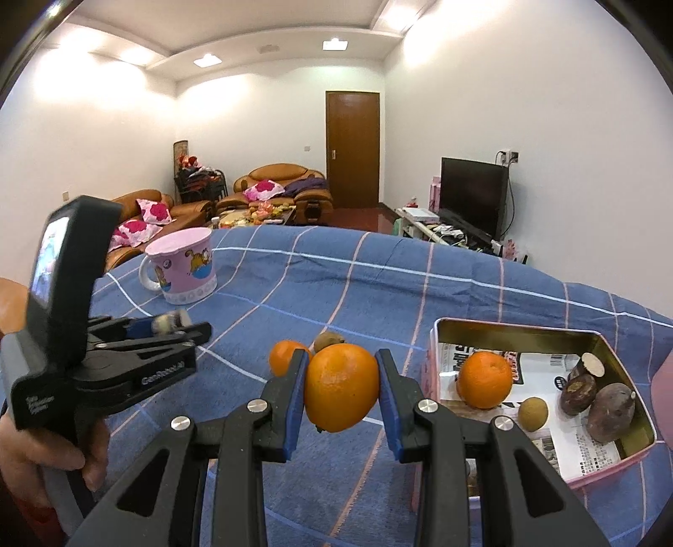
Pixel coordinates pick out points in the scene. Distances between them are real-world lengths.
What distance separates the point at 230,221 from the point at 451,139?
6.568ft

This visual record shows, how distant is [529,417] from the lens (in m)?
0.135

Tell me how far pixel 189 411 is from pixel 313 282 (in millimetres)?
207

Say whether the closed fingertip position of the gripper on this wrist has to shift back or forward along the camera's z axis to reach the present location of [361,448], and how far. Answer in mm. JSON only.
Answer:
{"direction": "forward", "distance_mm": 20}

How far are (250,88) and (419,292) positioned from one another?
4.583 m

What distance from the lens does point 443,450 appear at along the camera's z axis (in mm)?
55

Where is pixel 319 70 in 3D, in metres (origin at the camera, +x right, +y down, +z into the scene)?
(-0.329, -3.566, 3.067)

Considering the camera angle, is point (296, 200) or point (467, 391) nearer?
point (467, 391)

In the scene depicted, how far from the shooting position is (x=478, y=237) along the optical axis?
138.6 centimetres

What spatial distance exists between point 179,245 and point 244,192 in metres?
3.408

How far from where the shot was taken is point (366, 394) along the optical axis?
98 mm

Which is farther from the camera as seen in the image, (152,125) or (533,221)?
(152,125)

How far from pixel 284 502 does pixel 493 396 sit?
15.9 cm

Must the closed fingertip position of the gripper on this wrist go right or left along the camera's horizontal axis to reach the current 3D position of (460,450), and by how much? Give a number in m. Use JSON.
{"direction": "right", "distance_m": 0.032}

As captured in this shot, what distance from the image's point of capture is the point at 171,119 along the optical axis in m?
2.974

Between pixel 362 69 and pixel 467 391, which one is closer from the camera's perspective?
pixel 467 391

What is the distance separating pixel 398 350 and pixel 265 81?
462.4 centimetres

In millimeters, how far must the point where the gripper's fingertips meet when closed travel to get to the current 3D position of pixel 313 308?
166

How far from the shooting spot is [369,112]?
3.500 m

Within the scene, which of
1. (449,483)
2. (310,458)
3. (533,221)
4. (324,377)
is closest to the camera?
(449,483)

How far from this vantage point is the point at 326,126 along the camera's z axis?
3561 millimetres

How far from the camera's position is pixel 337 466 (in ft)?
0.450

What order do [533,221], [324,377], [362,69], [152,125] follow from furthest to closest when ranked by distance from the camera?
[362,69]
[152,125]
[533,221]
[324,377]

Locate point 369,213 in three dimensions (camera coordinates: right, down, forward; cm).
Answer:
(48.8, -124.1, 403.7)

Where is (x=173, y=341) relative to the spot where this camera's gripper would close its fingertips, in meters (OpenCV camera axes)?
(-0.108, -0.003, 0.011)

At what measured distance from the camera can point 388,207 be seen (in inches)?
158.25

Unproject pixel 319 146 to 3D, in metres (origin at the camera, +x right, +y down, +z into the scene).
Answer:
(-0.312, -2.316, 3.708)
